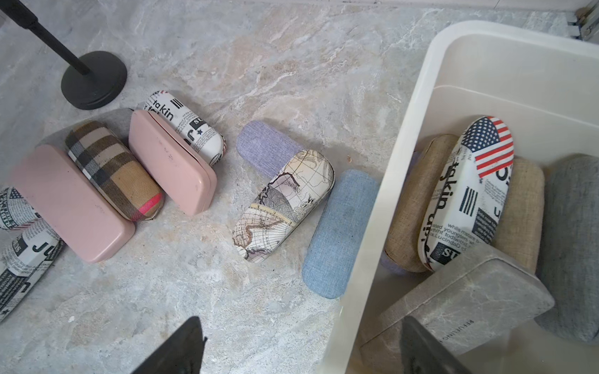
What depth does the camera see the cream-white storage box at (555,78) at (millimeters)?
Depth: 205mm.
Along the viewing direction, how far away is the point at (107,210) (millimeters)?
I'd say 324mm.
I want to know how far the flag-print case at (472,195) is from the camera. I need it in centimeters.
The flag-print case at (472,195) sits about 21.9cm away.
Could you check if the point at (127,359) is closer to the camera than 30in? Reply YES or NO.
YES.
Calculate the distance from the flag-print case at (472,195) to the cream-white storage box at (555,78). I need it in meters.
It's about 0.112m.
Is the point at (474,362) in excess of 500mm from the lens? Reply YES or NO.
NO.
